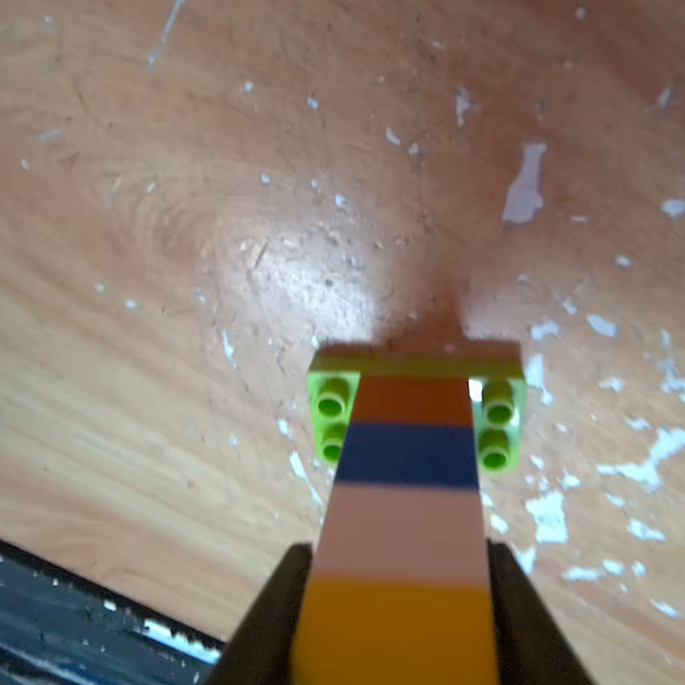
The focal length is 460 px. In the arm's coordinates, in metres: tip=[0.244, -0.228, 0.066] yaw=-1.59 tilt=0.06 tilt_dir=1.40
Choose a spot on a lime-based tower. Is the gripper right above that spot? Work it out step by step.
Lime-based tower: at (406, 455)
Where the gripper would land: (400, 394)
Offset right in the image ≈ 0.003 m
Offset up in the image ≈ 0.013 m (measured parallel to the ground, though from here the point appears below the landing spot)
Image right, in the arm's axes = (cos(yaw), sin(yaw)) = (cos(-1.59), sin(-1.59)) = (-0.019, -1.000)
Image up, in the arm's axes = (-sin(yaw), cos(yaw)) = (1.000, -0.019)
Move = offset right × image right + offset up × image up = 0.003 × (-0.019, -1.000) + 0.013 × (1.000, -0.019) = (0.013, -0.003) m
New position = tip + move = (0.244, -0.228) + (0.013, -0.003) = (0.257, -0.231) m
Distance to move = √(0.013² + (-0.003)²) = 0.013 m
Lined up (within 0.02 m)? 0.013 < 0.02, so yes
